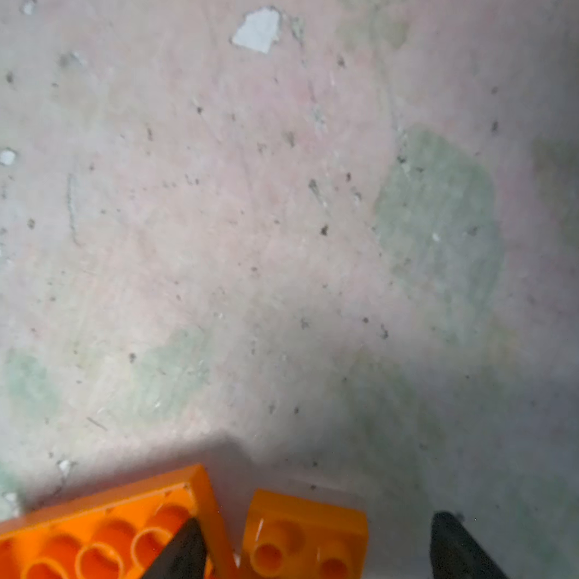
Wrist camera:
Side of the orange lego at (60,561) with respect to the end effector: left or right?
Left.
